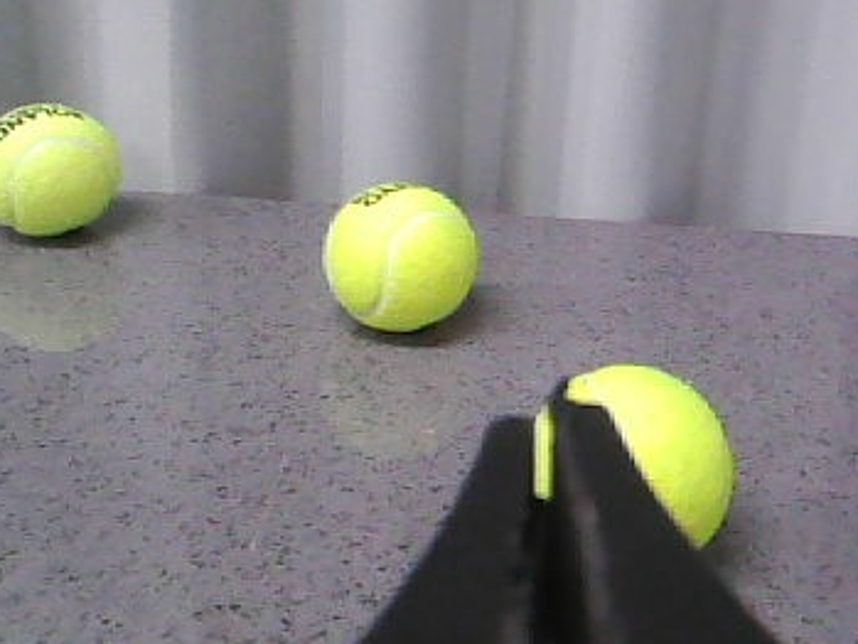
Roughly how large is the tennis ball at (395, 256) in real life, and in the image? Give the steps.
Physical size ≈ 6.7 cm
Opposite edges: (325, 256), (478, 256)
Apparent size = 478 − 325 = 153 px
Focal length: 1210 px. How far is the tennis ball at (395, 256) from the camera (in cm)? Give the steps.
Depth = focal length × physical size / apparent size = 1210 × 6.7 / 153 = 53.0 cm
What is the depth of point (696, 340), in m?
0.560
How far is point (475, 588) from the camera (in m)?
0.082
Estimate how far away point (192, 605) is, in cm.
37.2
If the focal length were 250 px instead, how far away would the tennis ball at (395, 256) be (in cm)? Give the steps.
Depth = focal length × physical size / apparent size = 250 × 6.7 / 153 = 10.9 cm
